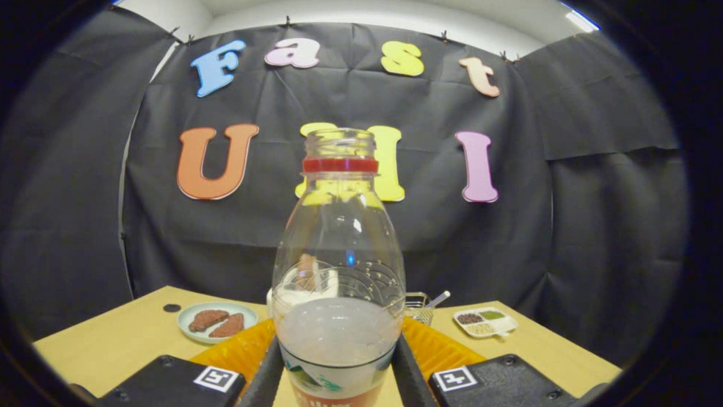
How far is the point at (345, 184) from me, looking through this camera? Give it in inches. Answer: Around 3.7in.
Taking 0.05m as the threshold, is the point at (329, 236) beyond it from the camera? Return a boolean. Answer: True
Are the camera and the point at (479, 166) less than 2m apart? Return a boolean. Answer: True
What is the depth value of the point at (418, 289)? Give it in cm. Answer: The point at (418, 289) sits about 73.8cm away.
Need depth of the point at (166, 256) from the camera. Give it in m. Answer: 0.651m or so.
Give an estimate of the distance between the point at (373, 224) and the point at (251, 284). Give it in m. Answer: Roughly 0.739m in a straight line.
